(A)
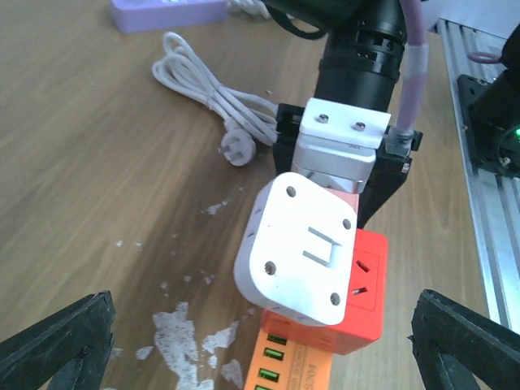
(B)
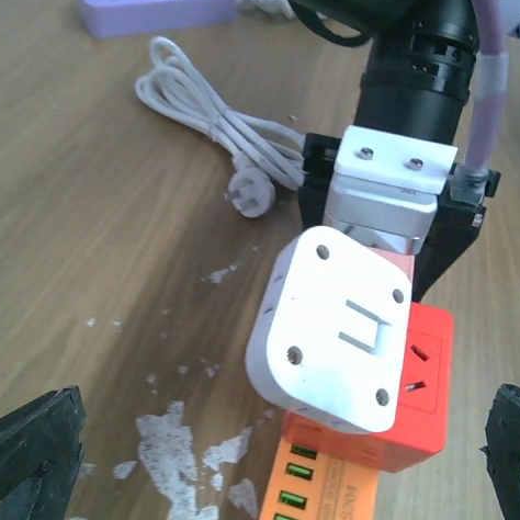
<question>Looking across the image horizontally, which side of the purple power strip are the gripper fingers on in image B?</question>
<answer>right</answer>
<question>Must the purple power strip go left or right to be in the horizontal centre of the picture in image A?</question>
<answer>right</answer>
